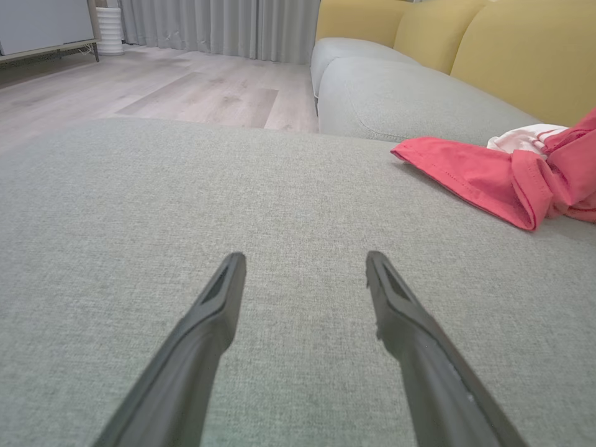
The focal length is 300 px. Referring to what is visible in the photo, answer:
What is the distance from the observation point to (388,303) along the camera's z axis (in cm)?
8.2

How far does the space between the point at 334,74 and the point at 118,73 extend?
178.2 cm

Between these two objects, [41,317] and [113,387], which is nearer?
[113,387]

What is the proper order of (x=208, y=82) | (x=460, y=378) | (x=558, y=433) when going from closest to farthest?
(x=460, y=378), (x=558, y=433), (x=208, y=82)

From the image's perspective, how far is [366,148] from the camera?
37.7 cm

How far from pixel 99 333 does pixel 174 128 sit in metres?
0.284

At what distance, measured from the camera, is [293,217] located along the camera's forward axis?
228 mm

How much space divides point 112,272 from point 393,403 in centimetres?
16.5

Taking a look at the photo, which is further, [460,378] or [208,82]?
[208,82]

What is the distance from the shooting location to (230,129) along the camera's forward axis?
391 millimetres

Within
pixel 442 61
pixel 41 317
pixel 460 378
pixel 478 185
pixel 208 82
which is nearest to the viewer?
pixel 460 378

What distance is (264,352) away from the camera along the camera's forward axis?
14.5cm

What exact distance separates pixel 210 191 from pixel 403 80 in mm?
869

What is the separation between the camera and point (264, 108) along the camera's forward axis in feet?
5.935

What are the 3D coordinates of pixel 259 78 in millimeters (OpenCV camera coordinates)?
(-305, -1170, 2502)

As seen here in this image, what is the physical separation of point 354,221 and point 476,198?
12.2cm

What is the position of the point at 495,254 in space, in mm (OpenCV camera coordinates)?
(142, 22, 212)

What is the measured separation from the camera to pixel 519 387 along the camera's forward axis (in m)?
0.141

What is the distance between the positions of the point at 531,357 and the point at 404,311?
0.436 feet

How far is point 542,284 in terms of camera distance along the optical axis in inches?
7.63

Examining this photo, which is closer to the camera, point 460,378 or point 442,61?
point 460,378

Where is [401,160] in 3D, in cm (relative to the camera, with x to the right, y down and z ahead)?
(11.5, -7.0, 33.9)

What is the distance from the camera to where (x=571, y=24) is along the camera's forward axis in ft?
2.613
